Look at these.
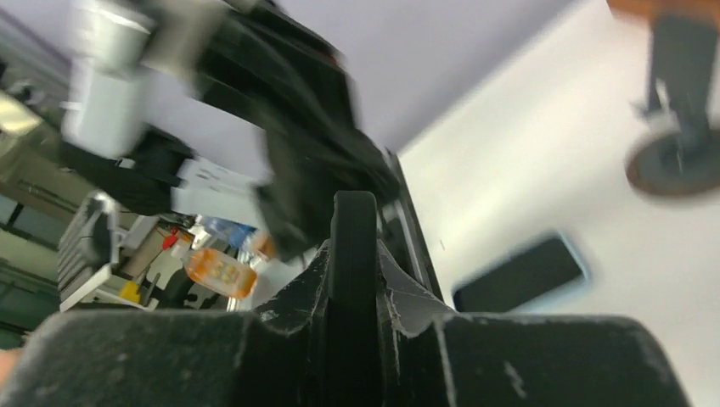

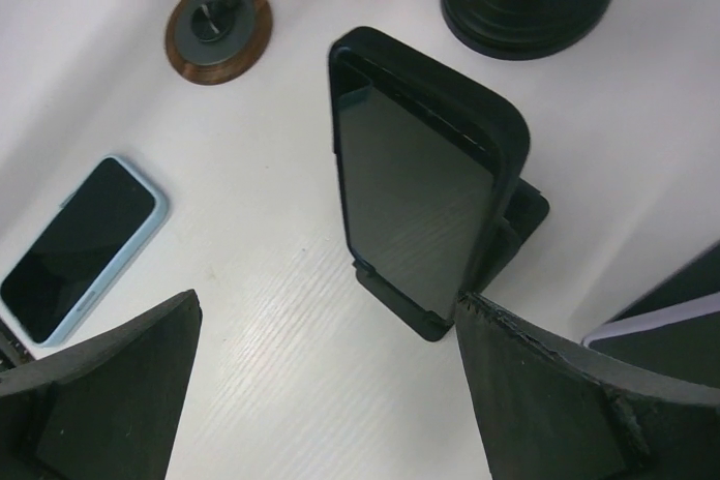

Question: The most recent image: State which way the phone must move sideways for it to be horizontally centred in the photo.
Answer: right

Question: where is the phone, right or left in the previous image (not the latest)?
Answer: right

